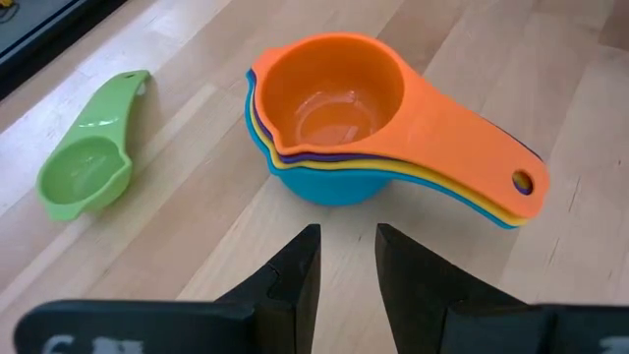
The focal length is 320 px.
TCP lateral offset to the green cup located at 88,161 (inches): 6.3 left
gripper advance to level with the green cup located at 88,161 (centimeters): 10.3
